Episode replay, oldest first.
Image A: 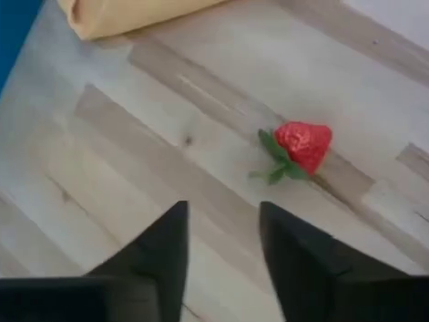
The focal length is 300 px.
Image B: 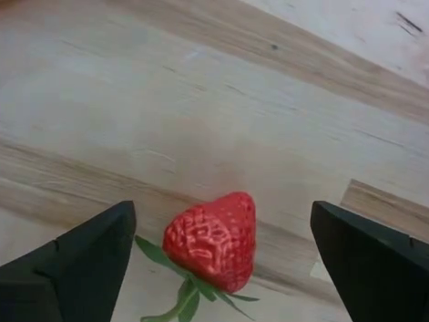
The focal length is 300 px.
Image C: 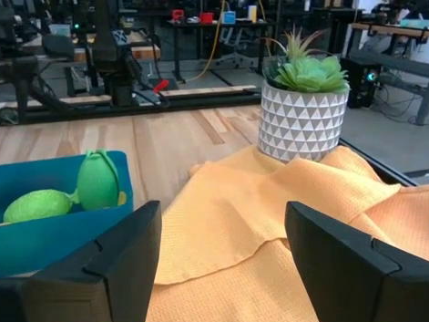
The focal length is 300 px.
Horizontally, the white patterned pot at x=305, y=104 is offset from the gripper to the right.
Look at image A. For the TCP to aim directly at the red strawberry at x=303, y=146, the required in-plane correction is four centimetres to the right and one centimetre up.
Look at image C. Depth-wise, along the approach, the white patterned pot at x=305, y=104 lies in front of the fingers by thirty-three centimetres.
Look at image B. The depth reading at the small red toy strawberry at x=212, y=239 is nine centimetres.
